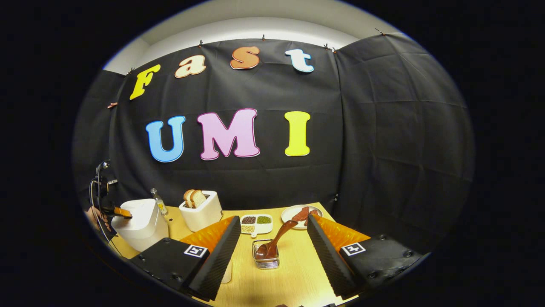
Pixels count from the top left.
What's the camera's distance to the chopstick holder near 265,258?
A) 28.1 centimeters
B) 53.6 centimeters
Answer: A
Could you check which is nearer to the camera, the point at 265,125 or the wooden spoon near 288,226?
A) the point at 265,125
B) the wooden spoon near 288,226
Answer: B
Tell me the distance between the chopstick holder near 265,258 and the wooden spoon near 288,226.
A) 6.2 centimeters
B) 13.2 centimeters
Answer: B
